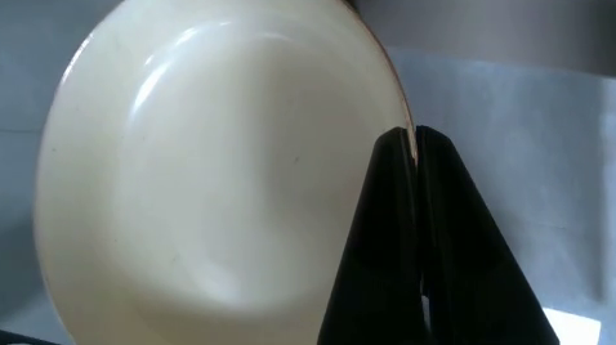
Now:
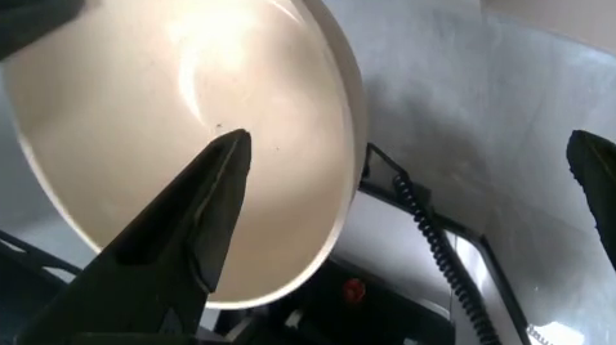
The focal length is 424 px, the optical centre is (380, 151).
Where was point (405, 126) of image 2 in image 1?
hidden
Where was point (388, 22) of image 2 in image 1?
hidden
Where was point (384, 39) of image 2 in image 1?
hidden
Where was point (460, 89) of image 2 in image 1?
hidden
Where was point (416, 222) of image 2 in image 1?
hidden
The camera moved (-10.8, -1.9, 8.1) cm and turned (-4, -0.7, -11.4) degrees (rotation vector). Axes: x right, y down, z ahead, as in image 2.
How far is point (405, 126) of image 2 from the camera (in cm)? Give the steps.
Match in image 1: hidden, so can't triangulate
Depth ~ 73.0 cm
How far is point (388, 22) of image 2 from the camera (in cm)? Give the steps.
Match in image 1: hidden, so can't triangulate
Depth ~ 72.8 cm
